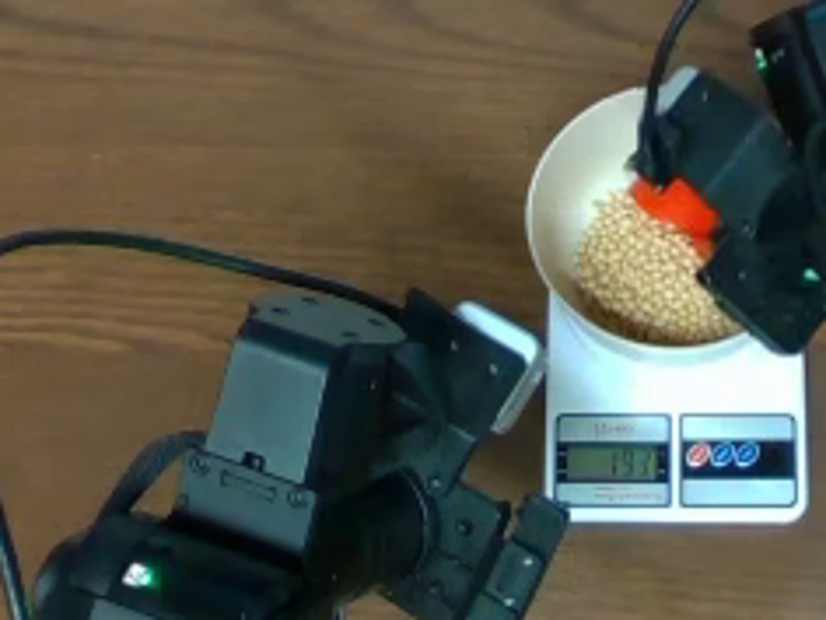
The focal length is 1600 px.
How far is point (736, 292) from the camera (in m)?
0.768
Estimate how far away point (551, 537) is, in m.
0.678
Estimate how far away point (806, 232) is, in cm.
72.2
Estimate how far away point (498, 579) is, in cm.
68.4
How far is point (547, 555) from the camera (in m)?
0.680
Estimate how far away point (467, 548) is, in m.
0.663
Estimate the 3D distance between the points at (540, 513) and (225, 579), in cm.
19.2
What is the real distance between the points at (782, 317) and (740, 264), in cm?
3.3
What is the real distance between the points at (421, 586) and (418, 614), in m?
0.013
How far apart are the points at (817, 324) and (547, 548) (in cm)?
19.5
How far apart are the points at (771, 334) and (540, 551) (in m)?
0.175
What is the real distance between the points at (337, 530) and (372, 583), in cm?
4.2
